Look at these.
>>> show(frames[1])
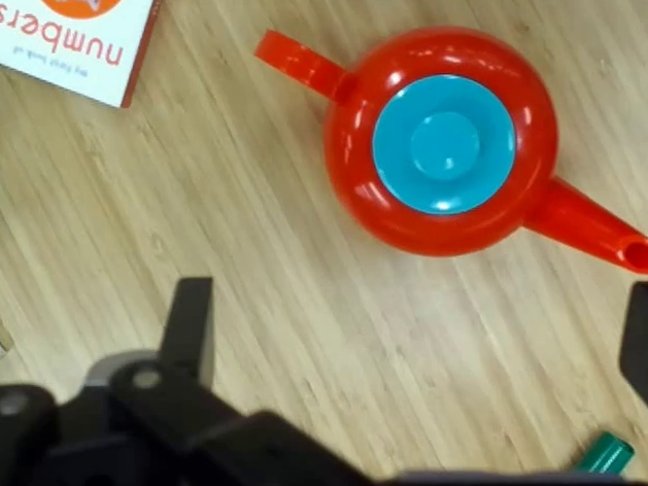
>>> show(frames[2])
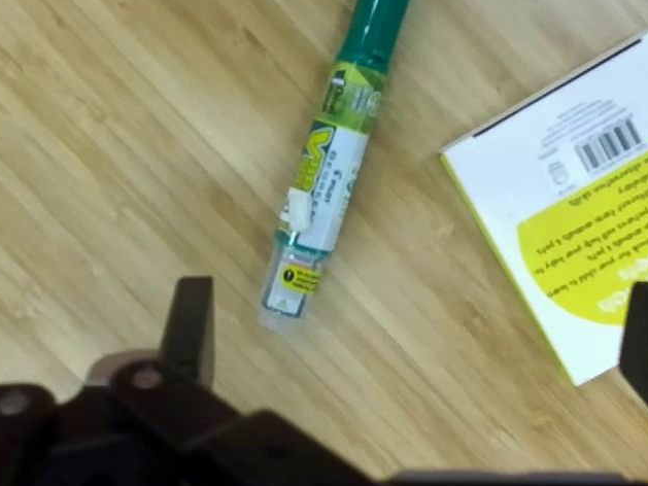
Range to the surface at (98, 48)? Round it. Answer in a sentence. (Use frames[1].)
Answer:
Seen from the camera, the surface at (98, 48) lies at a depth of 40 centimeters.
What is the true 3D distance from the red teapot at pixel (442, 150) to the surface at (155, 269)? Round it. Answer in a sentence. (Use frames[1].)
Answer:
The distance separating the red teapot at pixel (442, 150) and the surface at (155, 269) is roughly 19 centimeters.
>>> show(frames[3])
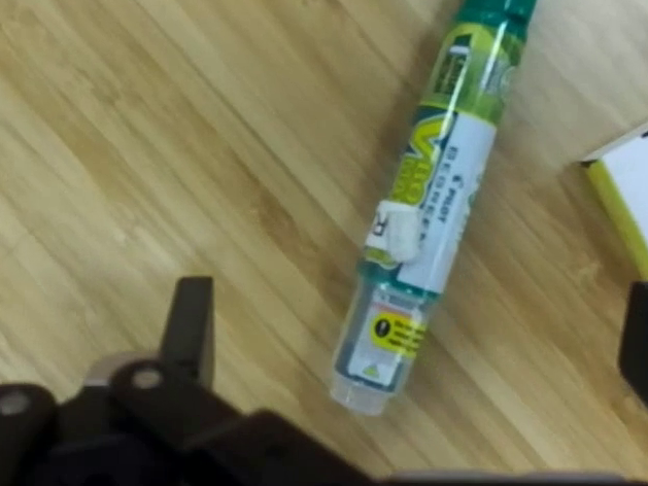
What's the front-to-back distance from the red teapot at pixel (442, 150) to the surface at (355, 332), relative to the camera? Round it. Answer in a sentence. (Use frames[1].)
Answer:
The depth gap between the red teapot at pixel (442, 150) and the farther surface at (355, 332) is 11 centimeters.
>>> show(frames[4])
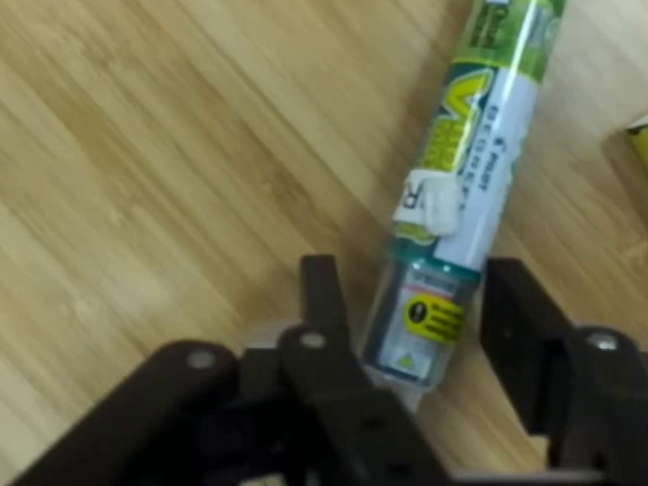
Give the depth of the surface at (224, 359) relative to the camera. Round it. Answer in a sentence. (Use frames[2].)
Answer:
In camera coordinates, the surface at (224, 359) has a depth of 29 centimeters.
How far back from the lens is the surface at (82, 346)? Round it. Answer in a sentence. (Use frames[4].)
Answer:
Looking through the camera, the surface at (82, 346) is about 17 centimeters away.
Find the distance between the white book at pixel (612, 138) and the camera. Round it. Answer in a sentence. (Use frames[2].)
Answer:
The camera sees the white book at pixel (612, 138) at a depth of 27 centimeters.
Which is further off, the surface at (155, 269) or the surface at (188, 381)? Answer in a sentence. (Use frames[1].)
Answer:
Of the surface at (155, 269) and the surface at (188, 381), the more remote from the camera is the surface at (155, 269).
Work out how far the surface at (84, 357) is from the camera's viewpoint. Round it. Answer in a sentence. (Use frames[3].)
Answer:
The range from the camera to the surface at (84, 357) is 20 centimeters.
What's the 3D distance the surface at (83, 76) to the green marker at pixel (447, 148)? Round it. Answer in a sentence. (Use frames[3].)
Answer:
The direct distance between the surface at (83, 76) and the green marker at pixel (447, 148) works out to 9 centimeters.
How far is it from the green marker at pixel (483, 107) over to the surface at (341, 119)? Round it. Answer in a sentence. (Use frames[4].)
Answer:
The 3D distance between the green marker at pixel (483, 107) and the surface at (341, 119) comes to 3 centimeters.
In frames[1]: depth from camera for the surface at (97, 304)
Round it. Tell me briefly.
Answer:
The surface at (97, 304) sits 43 centimeters from the camera.
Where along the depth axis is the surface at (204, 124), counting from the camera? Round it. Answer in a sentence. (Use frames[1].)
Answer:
The camera is separated from the surface at (204, 124) by 41 centimeters.
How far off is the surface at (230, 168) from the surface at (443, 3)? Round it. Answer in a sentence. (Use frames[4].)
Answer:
The direct distance between the surface at (443, 3) and the surface at (230, 168) works out to 6 centimeters.
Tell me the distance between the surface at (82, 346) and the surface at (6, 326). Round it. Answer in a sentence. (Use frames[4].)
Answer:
In the real scene, the surface at (82, 346) and the surface at (6, 326) are separated by 2 centimeters, point to point.
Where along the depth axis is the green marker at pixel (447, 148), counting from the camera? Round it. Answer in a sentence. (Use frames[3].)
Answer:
The green marker at pixel (447, 148) lies at roughly 18 centimeters from the camera.
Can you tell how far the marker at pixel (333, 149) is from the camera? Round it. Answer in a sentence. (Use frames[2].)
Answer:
The camera is separated from the marker at pixel (333, 149) by 26 centimeters.
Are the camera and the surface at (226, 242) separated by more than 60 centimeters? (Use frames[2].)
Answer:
no
